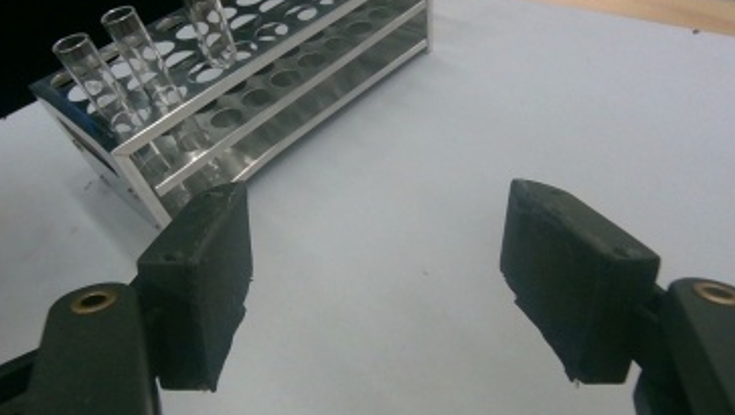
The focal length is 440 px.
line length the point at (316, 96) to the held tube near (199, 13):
9.0 centimeters.
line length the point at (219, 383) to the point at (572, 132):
24.0 centimeters.
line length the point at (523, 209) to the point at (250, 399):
14.5 centimeters.
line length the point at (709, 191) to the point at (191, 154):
26.8 centimeters.
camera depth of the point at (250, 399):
18.3 centimeters.
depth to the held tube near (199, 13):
21.6 centimeters.
